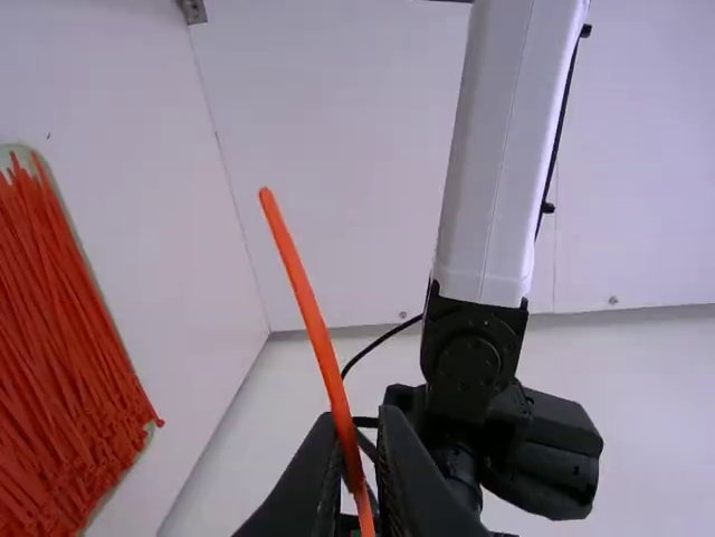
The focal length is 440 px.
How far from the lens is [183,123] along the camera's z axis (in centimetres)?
69.6

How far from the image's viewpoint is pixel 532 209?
23.7 centimetres

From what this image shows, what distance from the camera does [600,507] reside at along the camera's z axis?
1.802ft

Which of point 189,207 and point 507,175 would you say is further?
point 189,207

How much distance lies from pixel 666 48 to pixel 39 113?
84.8cm

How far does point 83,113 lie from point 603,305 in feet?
2.998

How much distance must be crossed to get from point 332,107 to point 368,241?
255 mm

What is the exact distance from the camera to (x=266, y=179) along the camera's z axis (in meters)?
0.830

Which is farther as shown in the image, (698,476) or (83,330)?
(698,476)

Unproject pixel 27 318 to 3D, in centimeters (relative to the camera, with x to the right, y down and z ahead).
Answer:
(-30.4, 4.1, 39.8)

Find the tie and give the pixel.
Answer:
(307, 302)

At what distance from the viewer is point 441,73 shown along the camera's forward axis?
28.32 inches

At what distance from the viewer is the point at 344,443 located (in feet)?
0.276

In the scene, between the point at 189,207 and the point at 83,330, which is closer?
the point at 83,330

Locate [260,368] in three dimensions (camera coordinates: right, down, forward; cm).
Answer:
(-20.2, 19.5, 90.3)

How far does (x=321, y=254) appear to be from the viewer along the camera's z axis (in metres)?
0.887

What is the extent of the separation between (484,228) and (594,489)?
0.181 meters

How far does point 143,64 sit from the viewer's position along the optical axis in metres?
0.606
